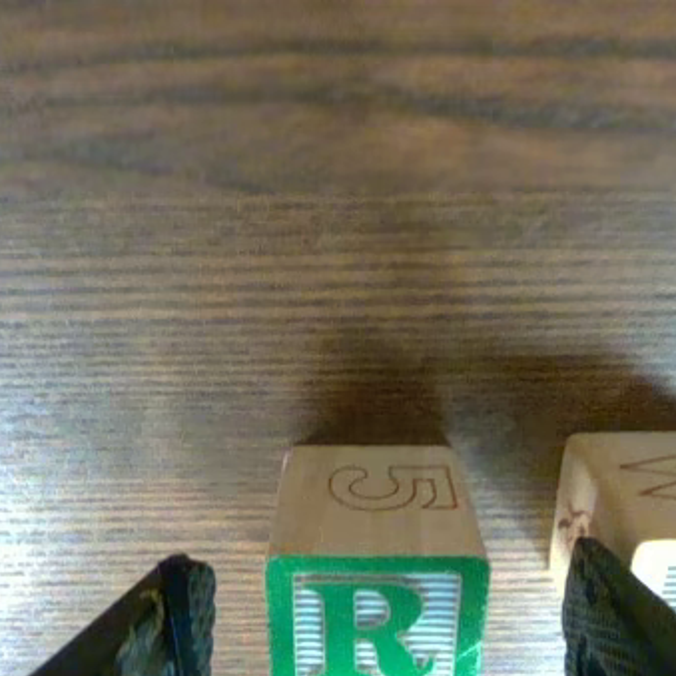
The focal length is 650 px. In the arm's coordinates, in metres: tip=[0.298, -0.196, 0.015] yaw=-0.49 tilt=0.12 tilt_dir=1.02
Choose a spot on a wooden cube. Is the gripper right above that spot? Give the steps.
Wooden cube: pixel (375, 557)
Going straight down, the gripper lands at: (359, 588)
Error right in the picture ≈ 0.002 m
Error up in the picture ≈ 0.010 m
Picture right, in the arm's axes = (cos(yaw), sin(yaw)) = (cos(-0.49), sin(-0.49)) = (0.882, -0.471)
Picture up, in the arm's axes = (-sin(yaw), cos(yaw)) = (0.471, 0.882)
Move = error right * picture right + error up * picture up = 0.002 * (0.882, -0.471) + 0.010 * (0.471, 0.882) = (0.006, 0.008) m
Target = tip + move = (0.298, -0.196) + (0.006, 0.008) = (0.304, -0.188) m
Distance to move = sqrt(0.006^2 + 0.008^2) = 0.010 m
Lined up (within 0.02 m)? 0.010 < 0.02, so yes
